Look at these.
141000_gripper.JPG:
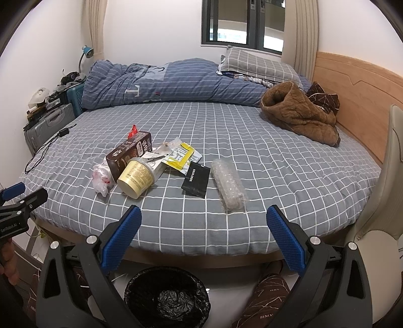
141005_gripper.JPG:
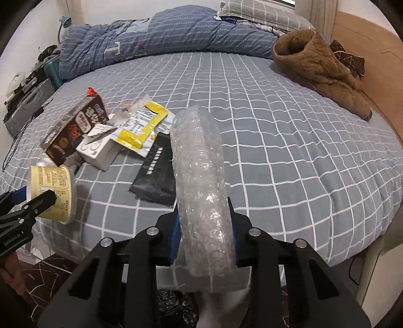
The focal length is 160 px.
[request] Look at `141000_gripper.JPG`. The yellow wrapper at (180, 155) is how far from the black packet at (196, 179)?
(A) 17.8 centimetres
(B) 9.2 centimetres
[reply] (B) 9.2 centimetres
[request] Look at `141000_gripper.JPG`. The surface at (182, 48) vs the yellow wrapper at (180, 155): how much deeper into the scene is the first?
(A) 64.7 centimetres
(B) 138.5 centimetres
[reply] (A) 64.7 centimetres
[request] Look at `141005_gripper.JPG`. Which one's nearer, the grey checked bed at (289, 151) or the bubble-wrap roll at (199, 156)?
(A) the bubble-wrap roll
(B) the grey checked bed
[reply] (A) the bubble-wrap roll
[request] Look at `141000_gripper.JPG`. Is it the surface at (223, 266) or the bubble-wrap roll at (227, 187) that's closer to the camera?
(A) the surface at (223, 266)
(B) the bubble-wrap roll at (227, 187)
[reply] (B) the bubble-wrap roll at (227, 187)
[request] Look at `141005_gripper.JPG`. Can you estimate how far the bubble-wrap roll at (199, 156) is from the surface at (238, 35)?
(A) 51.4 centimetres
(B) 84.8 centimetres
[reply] (B) 84.8 centimetres
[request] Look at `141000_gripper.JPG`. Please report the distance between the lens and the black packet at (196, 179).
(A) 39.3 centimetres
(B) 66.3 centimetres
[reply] (A) 39.3 centimetres
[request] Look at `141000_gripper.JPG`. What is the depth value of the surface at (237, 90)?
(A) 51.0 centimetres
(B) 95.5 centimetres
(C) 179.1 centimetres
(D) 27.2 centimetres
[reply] (B) 95.5 centimetres
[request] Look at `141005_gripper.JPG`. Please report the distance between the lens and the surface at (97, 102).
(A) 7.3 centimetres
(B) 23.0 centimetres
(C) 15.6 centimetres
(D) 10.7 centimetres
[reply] (B) 23.0 centimetres
